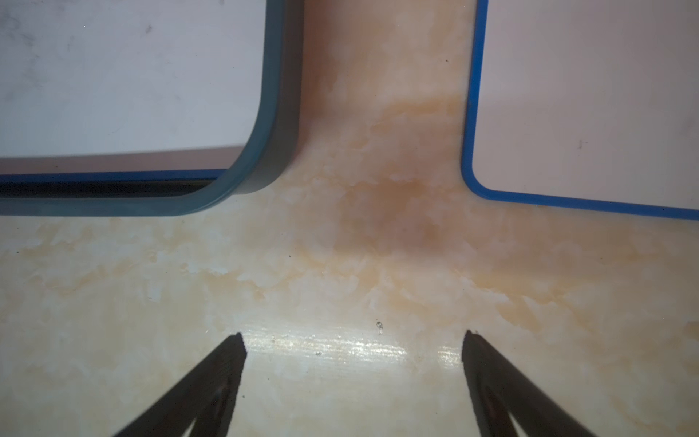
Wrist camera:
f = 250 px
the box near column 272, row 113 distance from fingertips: 9.7 cm
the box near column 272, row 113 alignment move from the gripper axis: left by 3.3 cm and up by 7.7 cm
